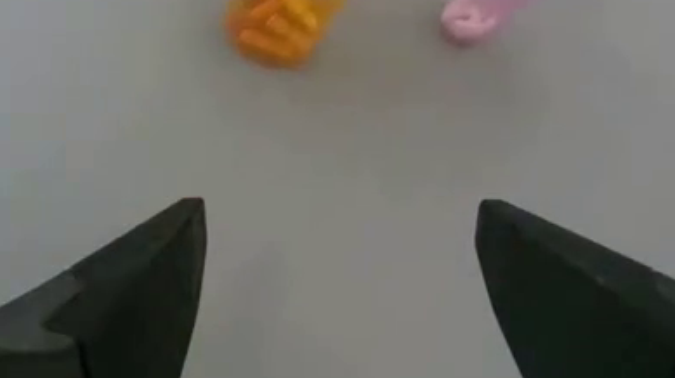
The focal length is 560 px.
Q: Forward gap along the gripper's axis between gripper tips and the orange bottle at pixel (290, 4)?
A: The fingertips would come level with the orange bottle at pixel (290, 4) after a forward move of 8.6 centimetres.
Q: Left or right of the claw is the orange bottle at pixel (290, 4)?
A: Aligning the TCP with the orange bottle at pixel (290, 4) requires a shift to the left.
